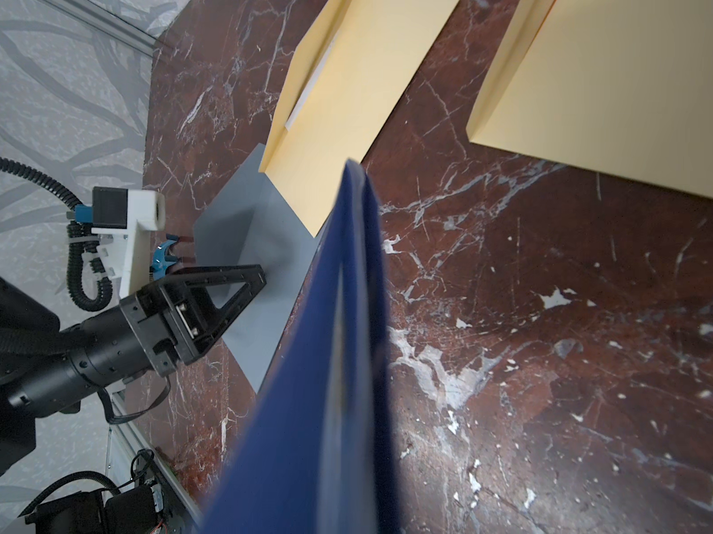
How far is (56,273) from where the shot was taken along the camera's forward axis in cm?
55.4

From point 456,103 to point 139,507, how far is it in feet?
1.978

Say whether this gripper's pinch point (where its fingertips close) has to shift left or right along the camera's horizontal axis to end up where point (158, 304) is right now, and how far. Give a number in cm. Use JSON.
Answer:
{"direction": "left", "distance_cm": 15.1}

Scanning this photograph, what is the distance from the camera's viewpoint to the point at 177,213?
1.540 ft

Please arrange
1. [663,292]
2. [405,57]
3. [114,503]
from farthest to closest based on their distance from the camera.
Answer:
[114,503] > [405,57] > [663,292]

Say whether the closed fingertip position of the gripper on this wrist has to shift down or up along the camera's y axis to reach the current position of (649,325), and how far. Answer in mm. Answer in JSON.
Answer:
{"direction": "up", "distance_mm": 27}

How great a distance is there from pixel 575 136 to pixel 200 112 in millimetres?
469

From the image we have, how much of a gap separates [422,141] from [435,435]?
186 millimetres

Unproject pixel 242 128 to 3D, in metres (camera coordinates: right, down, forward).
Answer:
(-0.141, -0.159, 0.361)

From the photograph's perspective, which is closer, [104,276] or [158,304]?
[158,304]

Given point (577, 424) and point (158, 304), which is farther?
point (158, 304)

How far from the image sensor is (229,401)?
0.346 meters

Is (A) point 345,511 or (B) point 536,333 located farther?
(B) point 536,333

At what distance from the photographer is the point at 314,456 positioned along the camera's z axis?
10.1 centimetres

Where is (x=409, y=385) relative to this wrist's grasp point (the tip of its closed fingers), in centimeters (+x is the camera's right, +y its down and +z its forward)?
(4.1, 2.6, 11.5)

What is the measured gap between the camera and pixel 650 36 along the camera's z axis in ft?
0.481

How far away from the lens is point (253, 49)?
13.97 inches

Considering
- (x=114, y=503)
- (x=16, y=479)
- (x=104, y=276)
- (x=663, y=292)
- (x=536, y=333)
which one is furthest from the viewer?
(x=16, y=479)

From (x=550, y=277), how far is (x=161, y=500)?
56.5 cm

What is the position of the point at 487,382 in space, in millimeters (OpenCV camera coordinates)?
(76, 63, 181)

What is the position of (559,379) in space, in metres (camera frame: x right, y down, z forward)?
(0.104, 0.054, 0.161)

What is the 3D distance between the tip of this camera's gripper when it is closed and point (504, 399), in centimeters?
12.1

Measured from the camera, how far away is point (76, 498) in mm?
368

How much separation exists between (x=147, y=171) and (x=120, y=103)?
0.591 feet

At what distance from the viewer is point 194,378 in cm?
40.2

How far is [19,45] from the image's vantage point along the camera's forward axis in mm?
496

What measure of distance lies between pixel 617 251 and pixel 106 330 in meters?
0.339
